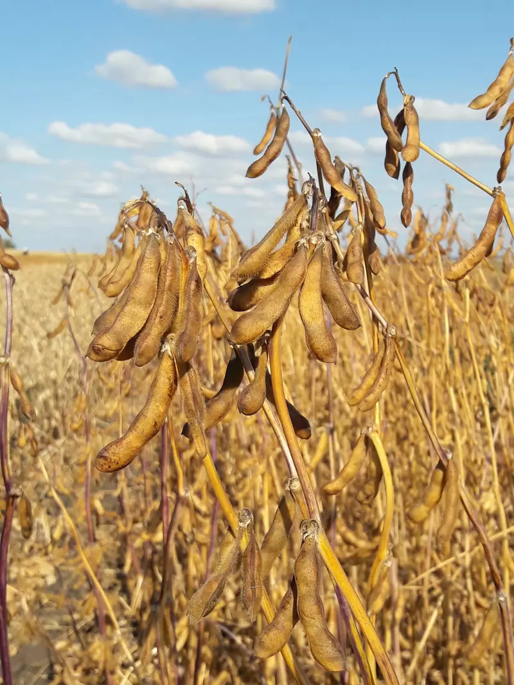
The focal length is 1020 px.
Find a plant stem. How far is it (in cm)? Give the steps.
Location: (288, 421)
Edge pixels: (274, 324), (319, 522)
Size in pixels = √((319 - 274)² + (522 - 324)²) = 203 px
Actual size ≈ 7.0 cm
Distance = focal length · actual size / size in pixels = 1020 · 7.0 / 203 = 35.2 cm
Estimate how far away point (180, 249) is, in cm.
35.1
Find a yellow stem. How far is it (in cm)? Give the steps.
Location: (389, 508)
Edge pixels: (372, 587), (378, 433)
Size in pixels = √((378 - 372)² + (587 - 433)²) = 154 px
Actual size ≈ 7.0 cm
Distance = focal length · actual size / size in pixels = 1020 · 7.0 / 154 = 46.4 cm
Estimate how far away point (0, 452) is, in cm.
55.7
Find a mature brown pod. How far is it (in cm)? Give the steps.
Location: (314, 601)
Edge pixels: (301, 523), (327, 670)
Size in pixels = √((327 - 301)² + (670 - 523)²) = 149 px
Actual size ≈ 5.2 cm
Distance = focal length · actual size / size in pixels = 1020 · 5.2 / 149 = 35.6 cm
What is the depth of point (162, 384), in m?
0.345
